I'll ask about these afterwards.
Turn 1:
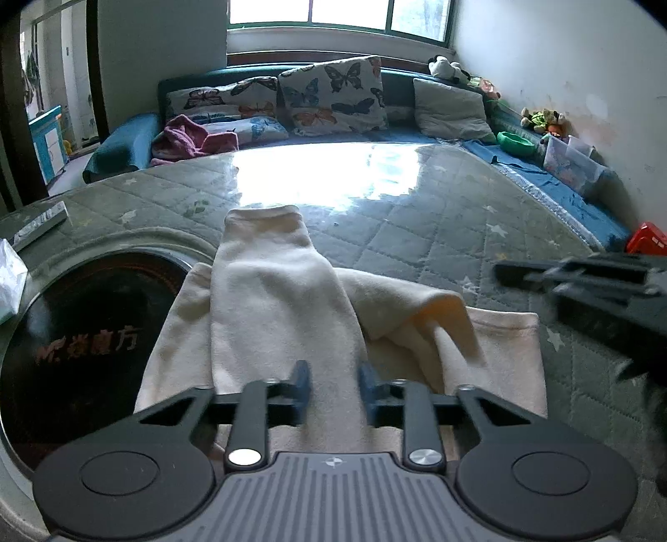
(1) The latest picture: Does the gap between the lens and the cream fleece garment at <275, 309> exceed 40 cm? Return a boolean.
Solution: False
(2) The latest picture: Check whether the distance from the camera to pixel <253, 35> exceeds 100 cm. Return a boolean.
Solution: True
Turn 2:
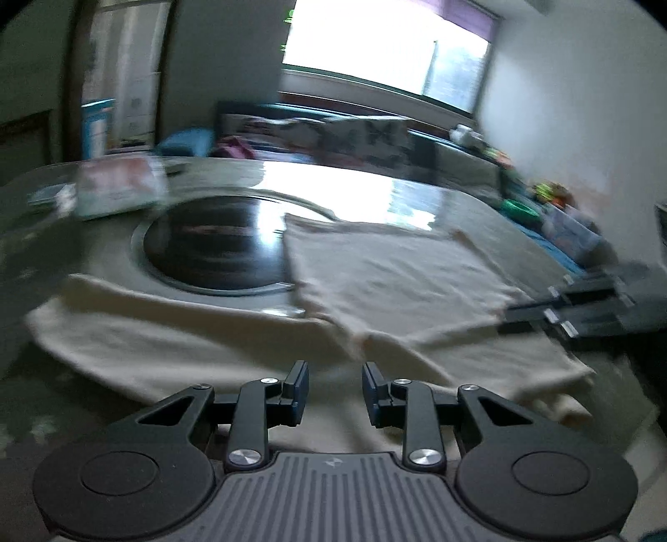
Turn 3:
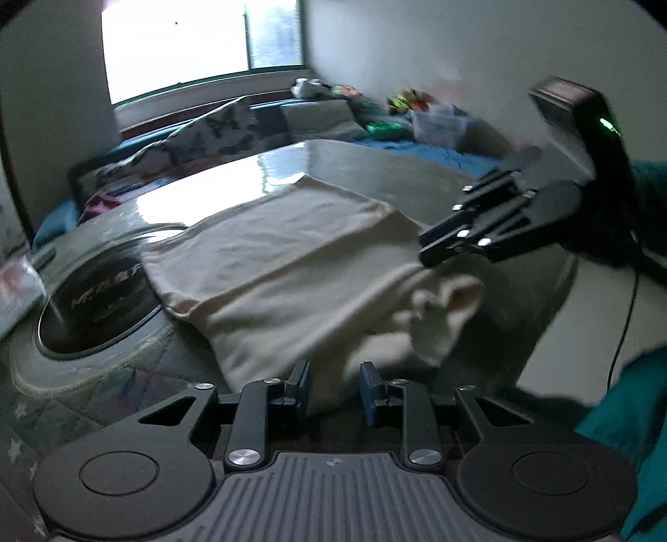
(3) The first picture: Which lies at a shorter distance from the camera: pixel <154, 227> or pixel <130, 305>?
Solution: Pixel <130, 305>.
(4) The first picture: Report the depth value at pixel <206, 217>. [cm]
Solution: Approximately 31.2 cm.
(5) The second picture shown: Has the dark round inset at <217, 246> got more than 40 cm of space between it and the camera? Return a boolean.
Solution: False
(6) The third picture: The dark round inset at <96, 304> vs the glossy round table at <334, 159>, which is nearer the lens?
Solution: The dark round inset.
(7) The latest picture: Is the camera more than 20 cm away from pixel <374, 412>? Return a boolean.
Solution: False
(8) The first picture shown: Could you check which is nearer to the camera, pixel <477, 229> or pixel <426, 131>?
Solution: Pixel <477, 229>.
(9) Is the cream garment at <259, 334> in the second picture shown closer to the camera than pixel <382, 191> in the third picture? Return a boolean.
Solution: True
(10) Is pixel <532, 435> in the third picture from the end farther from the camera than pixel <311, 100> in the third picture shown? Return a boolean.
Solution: False
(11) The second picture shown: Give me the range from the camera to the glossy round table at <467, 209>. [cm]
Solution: Approximately 64.9 cm.
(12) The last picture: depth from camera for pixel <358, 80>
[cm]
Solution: Approximately 240.0 cm.
